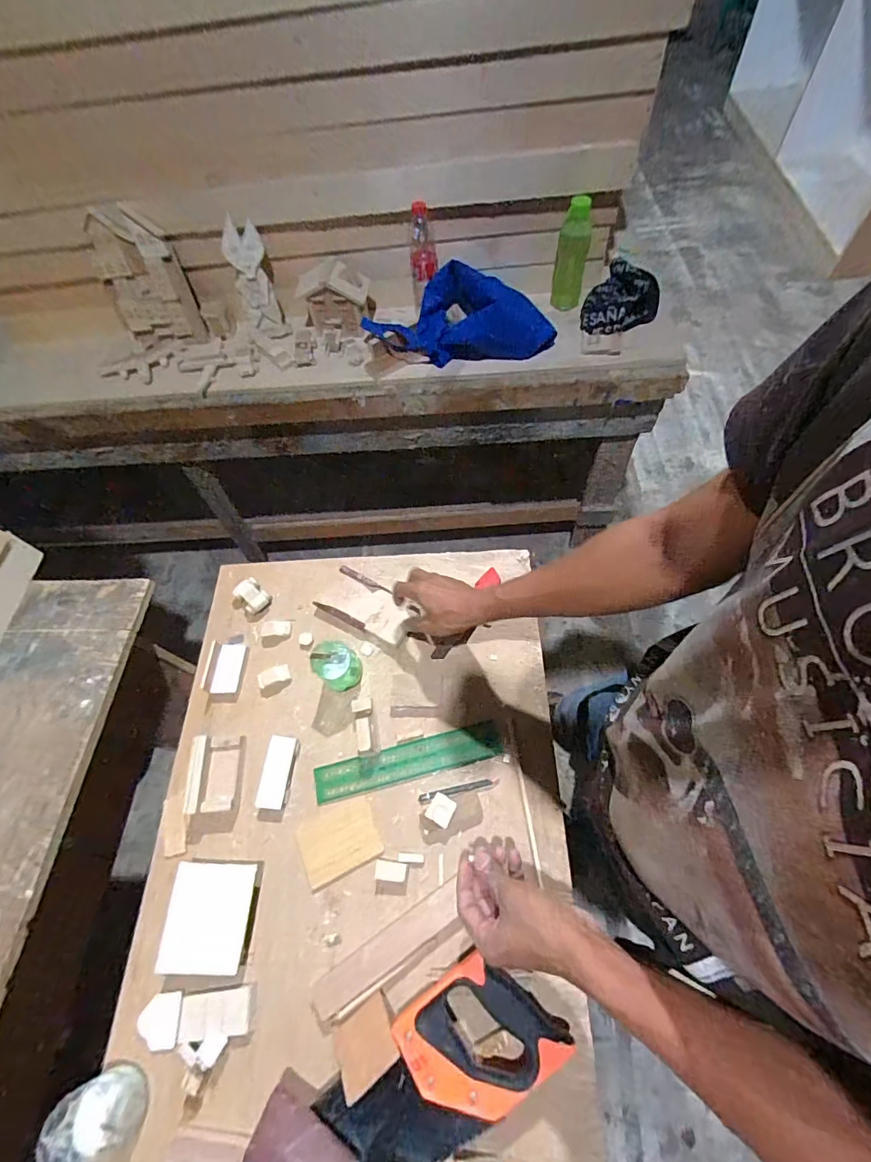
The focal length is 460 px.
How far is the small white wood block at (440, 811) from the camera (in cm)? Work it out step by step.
Endpoints: (452, 799), (436, 826)
True size ≈ 4.0 cm
Size in the image = sqrt((452 - 436)^2 + (826 - 799)^2) = 31 px
Depth = focal length * true size / size in the image = 460 * 4.0 / 31 = 59.4 cm
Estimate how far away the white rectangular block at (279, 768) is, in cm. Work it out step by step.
Endpoints: (285, 736), (267, 811)
True size ≈ 10.4 cm
Size in the image = sqrt((285 - 267)^2 + (811 - 736)^2) = 77 px
Depth = focal length * true size / size in the image = 460 * 10.4 / 77 = 62.1 cm
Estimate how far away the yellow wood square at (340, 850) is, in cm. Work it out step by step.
Endpoints: (300, 858), (379, 831)
True size ≈ 10.7 cm
Size in the image = sqrt((379 - 300)^2 + (858 - 831)^2) = 83 px
Depth = focal length * true size / size in the image = 460 * 10.7 / 83 = 59.3 cm
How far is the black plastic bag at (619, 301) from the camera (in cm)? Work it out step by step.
Endpoints: (583, 301), (659, 301)
True size ≈ 17.3 cm
Size in the image = 659 - 583 = 76 px
Depth = focal length * true size / size in the image = 460 * 17.3 / 76 = 104.7 cm
